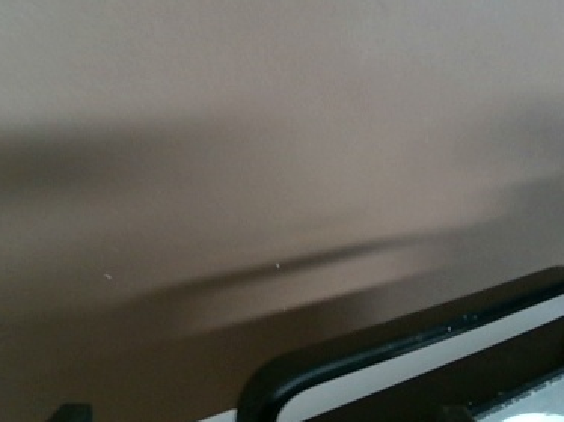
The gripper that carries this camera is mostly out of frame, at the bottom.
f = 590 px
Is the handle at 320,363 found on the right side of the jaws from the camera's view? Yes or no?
Yes
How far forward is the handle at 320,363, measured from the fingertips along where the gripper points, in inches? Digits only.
1.4
